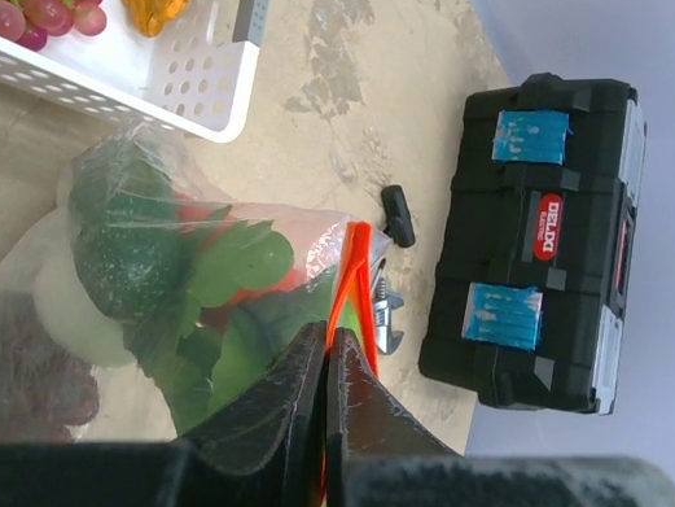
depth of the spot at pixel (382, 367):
64.1 cm
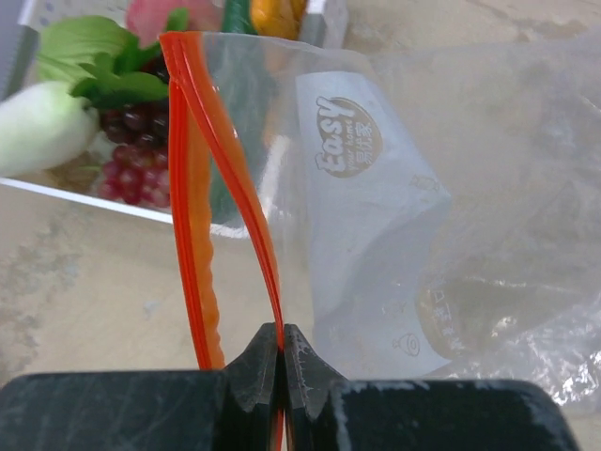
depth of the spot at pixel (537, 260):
25.7 cm
